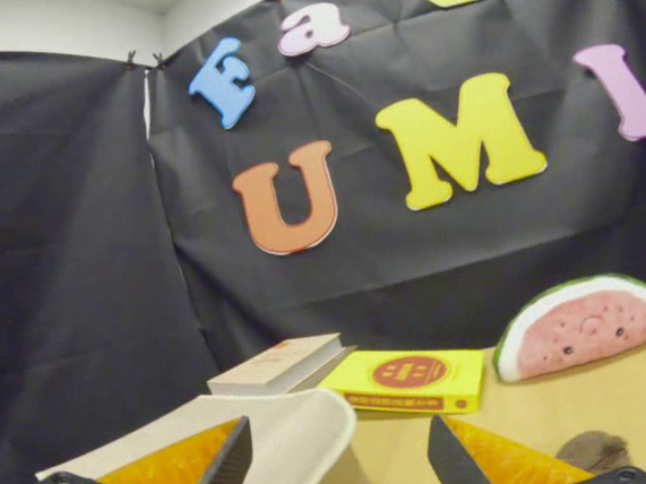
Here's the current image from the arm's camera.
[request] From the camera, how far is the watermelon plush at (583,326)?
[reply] 42.7 centimeters
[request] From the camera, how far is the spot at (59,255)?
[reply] 87.4 centimeters
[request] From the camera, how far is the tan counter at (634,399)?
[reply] 28.6 centimeters
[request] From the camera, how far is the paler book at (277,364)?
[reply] 66.7 centimeters
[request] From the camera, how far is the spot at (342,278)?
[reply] 96.0 centimeters
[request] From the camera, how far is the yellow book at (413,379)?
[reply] 52.1 centimeters
